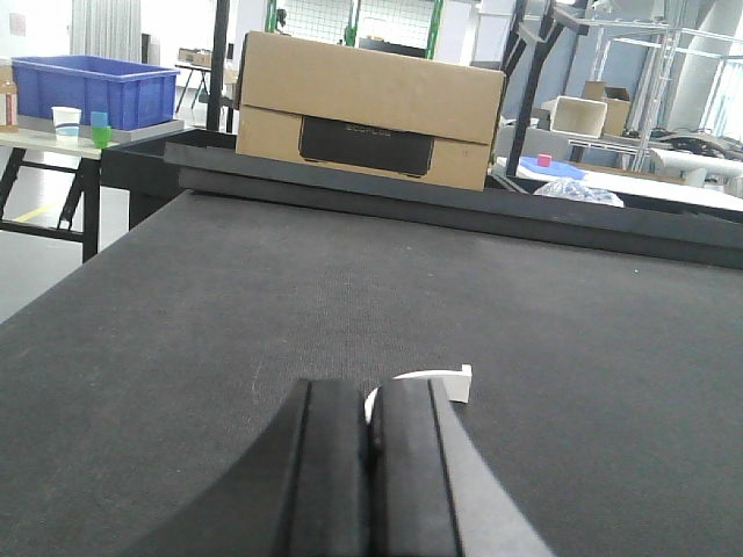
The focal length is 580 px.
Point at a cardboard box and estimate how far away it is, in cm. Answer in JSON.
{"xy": [320, 105], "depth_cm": 103.6}
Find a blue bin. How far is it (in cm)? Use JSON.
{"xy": [132, 92], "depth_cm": 164.4}
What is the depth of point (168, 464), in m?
0.37
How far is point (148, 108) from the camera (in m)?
1.75
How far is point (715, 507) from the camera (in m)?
0.41
